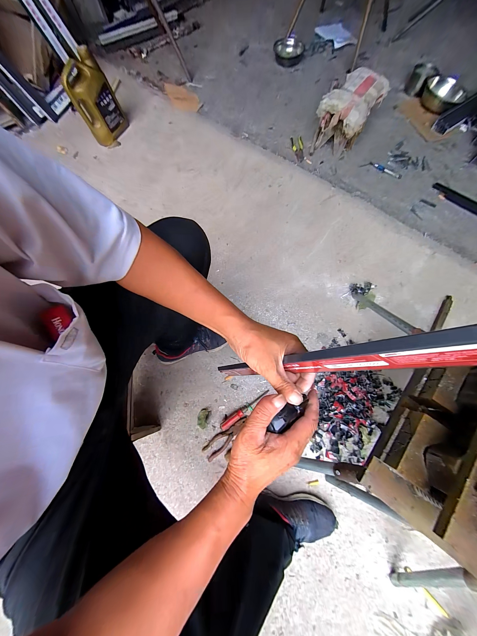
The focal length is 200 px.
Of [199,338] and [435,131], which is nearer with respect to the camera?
[199,338]

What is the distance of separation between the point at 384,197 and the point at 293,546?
4.504ft

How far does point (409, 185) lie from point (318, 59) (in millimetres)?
1161

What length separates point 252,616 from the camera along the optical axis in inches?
13.26

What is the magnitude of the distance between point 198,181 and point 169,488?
50.08 inches

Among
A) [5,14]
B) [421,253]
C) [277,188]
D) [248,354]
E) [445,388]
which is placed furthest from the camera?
[5,14]

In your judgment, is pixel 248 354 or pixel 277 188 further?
pixel 277 188

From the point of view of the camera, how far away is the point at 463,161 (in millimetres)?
1075

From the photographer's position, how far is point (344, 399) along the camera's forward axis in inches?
27.10

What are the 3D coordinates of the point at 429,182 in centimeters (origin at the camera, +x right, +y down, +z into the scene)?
(97.4, -69.0, 103.3)

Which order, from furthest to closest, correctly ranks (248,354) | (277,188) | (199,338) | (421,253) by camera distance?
(277,188), (421,253), (199,338), (248,354)

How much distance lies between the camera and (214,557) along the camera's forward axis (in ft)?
0.741

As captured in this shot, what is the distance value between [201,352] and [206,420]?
23.5 centimetres

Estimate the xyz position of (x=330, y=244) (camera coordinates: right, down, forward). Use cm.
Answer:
(39.2, -31.3, 86.7)

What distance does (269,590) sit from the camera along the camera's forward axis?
14.97 inches

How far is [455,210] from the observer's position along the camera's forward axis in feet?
3.192

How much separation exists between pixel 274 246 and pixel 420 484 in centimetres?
80.1

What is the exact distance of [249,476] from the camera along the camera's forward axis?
0.825 feet

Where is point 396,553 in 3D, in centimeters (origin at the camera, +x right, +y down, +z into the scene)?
(46.5, 69.1, 59.6)

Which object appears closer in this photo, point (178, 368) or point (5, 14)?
point (178, 368)

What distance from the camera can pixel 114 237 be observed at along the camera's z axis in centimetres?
24.7

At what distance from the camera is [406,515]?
0.366m

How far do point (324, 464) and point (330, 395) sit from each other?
276 mm
